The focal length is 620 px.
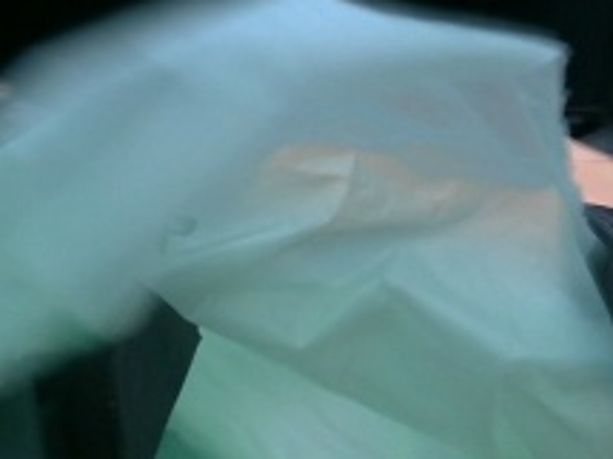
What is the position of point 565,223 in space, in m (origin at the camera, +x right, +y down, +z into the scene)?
(0.036, -0.001, 0.085)

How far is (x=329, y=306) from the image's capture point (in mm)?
87

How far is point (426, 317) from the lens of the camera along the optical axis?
0.280ft

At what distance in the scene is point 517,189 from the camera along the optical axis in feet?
0.28

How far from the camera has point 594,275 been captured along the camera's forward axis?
86 millimetres

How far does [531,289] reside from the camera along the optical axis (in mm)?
85

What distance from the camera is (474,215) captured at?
0.280 feet

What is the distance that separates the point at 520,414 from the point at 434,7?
58.77 inches

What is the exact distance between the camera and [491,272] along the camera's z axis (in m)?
0.09

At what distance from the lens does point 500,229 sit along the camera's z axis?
0.09m

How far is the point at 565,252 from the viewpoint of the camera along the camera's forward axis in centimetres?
8.5

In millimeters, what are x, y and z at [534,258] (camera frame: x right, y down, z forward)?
(32, 4, 85)

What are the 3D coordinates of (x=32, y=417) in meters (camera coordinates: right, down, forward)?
(-0.027, 0.018, 0.062)
